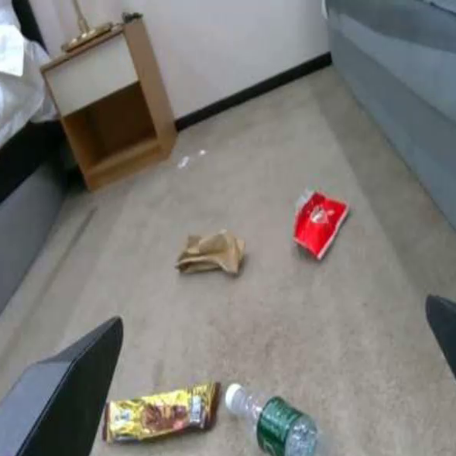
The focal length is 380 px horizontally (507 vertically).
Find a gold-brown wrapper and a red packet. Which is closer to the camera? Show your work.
Gold-brown wrapper: at (162, 413), depth ≈ 63.3 cm
Red packet: at (318, 224), depth ≈ 83.2 cm
Comparison: 63.3 < 83.2
Closer: gold-brown wrapper
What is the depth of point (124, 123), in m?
1.946
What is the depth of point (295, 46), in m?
1.839
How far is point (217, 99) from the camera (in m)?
1.938
